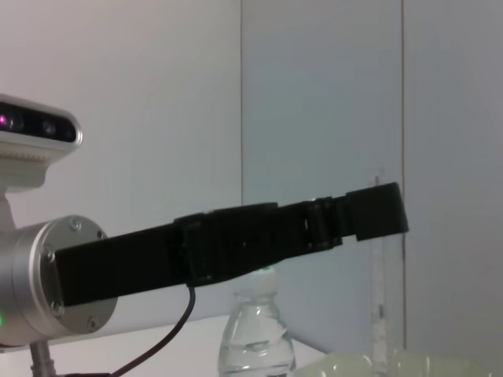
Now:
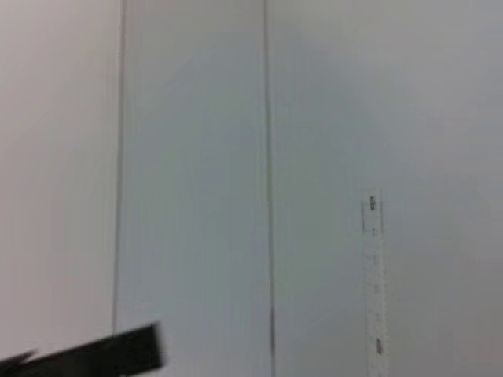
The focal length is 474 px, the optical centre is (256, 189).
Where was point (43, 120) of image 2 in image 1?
[172, 40]
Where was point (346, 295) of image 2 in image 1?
[482, 204]
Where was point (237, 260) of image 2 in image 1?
[361, 171]
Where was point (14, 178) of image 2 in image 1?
[150, 96]
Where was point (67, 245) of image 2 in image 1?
[197, 159]
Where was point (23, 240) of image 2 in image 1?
[160, 153]
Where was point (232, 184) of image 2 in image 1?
[356, 95]
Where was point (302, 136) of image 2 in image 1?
[439, 38]
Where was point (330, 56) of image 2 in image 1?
out of view
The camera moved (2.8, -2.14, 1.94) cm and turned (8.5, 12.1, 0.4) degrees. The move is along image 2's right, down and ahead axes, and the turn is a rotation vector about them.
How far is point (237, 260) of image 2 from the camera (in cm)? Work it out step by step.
In image 1: (361, 171)
Lens distortion: small
Without the rotation = (361, 171) rotated by (-8.5, -12.1, -0.4) degrees = (259, 241)
Disparity in x = 259 - 237 = 22 px
Pixels from centre = 259 - 256 = 3 px
Depth = (focal length * move right - pixels from centre * move ahead) / disparity = (474 * 2.8 - 3 * 1.94) / 22 = (1327.2 - 5.82) / 22 = 1321.38 / 22 = 60.1 cm
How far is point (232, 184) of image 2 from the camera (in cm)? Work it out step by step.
In image 1: (356, 95)
Lens distortion: small
Without the rotation = (356, 95) rotated by (-8.5, -12.1, -0.4) degrees = (253, 168)
Disparity in x = 253 - 232 = 21 px
Pixels from centre = 253 - 256 = -3 px
Depth = (focal length * move right - pixels from centre * move ahead) / disparity = (474 * 2.8 - (-3) * 1.94) / 21 = (1327.2 - (-5.82)) / 21 = 1333.02 / 21 = 63.5 cm
